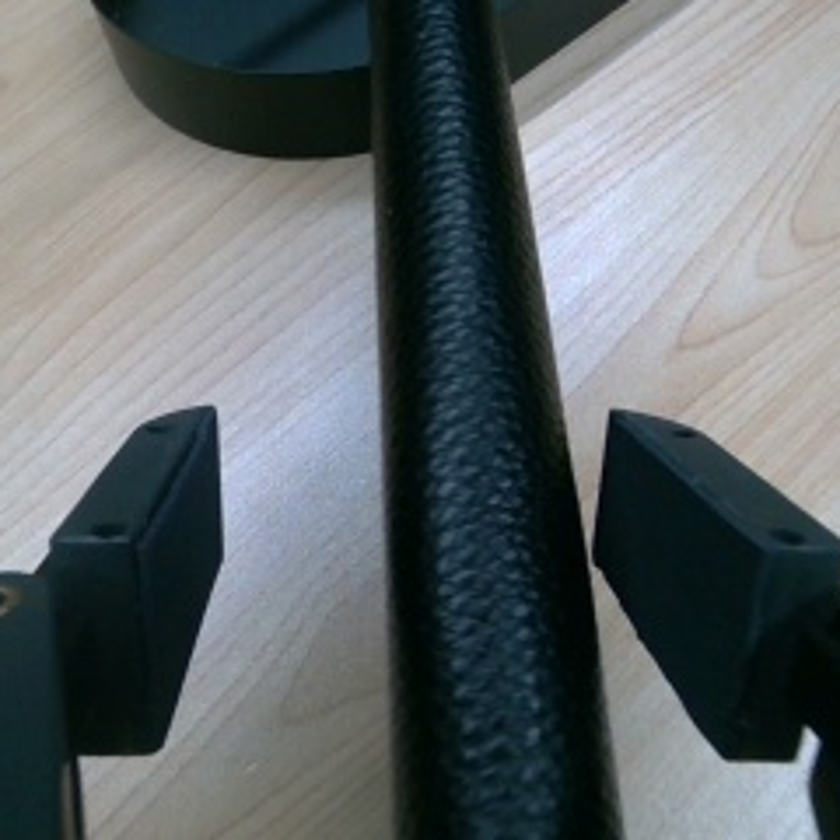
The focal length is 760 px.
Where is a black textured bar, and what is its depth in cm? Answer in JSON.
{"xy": [495, 684], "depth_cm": 7.8}
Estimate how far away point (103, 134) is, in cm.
24.0
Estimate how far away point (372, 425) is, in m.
0.186
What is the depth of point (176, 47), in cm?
25.6
